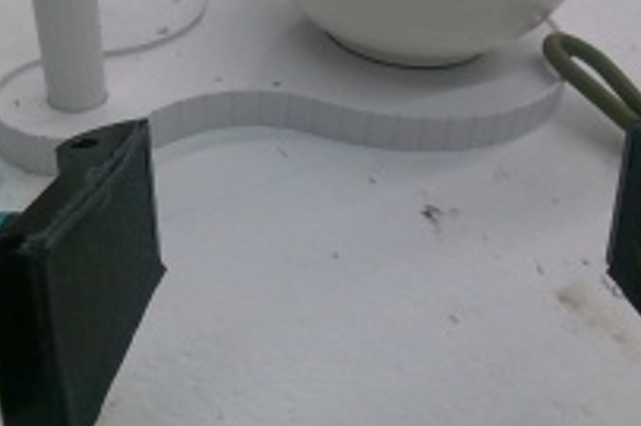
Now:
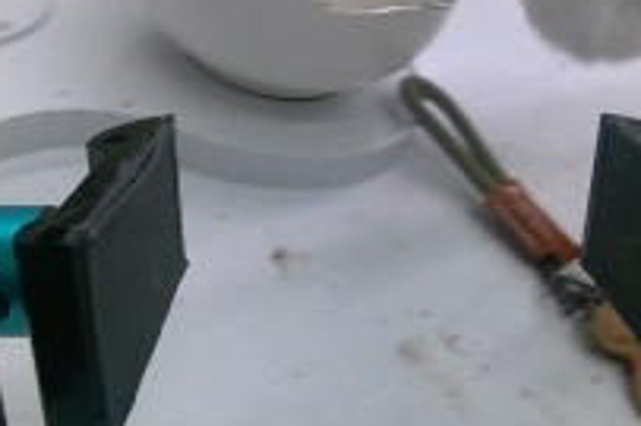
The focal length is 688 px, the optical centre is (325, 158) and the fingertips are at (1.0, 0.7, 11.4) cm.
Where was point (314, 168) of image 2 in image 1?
[460, 129]
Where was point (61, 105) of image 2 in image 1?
[216, 90]
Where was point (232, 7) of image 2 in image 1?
out of view
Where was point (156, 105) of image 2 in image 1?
[301, 83]
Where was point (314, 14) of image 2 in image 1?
out of view
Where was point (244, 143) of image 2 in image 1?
[388, 111]
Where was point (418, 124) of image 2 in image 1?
[565, 80]
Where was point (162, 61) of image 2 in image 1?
[307, 44]
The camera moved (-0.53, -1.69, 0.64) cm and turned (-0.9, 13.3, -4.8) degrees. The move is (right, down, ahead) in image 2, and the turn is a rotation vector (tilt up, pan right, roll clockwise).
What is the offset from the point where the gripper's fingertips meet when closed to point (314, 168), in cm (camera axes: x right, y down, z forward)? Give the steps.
In image 1: (460, 129)
Lens distortion: small
With the camera's turn undone = (460, 129) rotated by (0.9, -13.3, 4.8) degrees = (301, 123)
Shift in y = 123 - 168 = -45 px
Pixels from centre = 123 - 158 = -35 px
Depth = (focal length · move down - pixels from centre · move ahead) / shift = (688 · (-1.69) - (-35) · 0.64) / (-45) = (-1162.72 - (-22.4)) / (-45) = -1140.32 / (-45) = 25.3 cm
Right of the camera = (x - centre x) · depth / focal length = (314 - 325) · 25.3 / 688 = -0.4 cm
Down from the camera = (y - centre y) · depth / focal length = (168 - 158) · 25.3 / 688 = 0.4 cm
Offset = (right, down, depth) - fingertips = (-0.4, 0.4, 25.3) - (1.0, 0.7, 11.4) = (-1.4, -0.3, 13.9) cm
Between the fingers? no
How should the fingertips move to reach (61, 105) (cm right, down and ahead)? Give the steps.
In image 1: (216, 90)
Lens distortion: small
With the camera's turn undone = (216, 90) rotated by (0.9, -13.3, 4.8) degrees = (50, 58)
Shift in y = 58 - 105 = -47 px
Pixels from centre = 58 - 158 = -100 px
Depth = (focal length · move down - pixels from centre · move ahead) / shift = (688 · (-1.69) - (-100) · 0.64) / (-47) = (-1162.72 - (-64)) / (-47) = -1098.72 / (-47) = 23.4 cm
Right of the camera = (x - centre x) · depth / focal length = (61 - 325) · 23.4 / 688 = -9.0 cm
Down from the camera = (y - centre y) · depth / focal length = (105 - 158) · 23.4 / 688 = -1.8 cm
Offset = (right, down, depth) - fingertips = (-9.0, -1.8, 23.4) - (1.0, 0.7, 11.4) = (-10.0, -2.5, 12.0) cm
Between the fingers? no
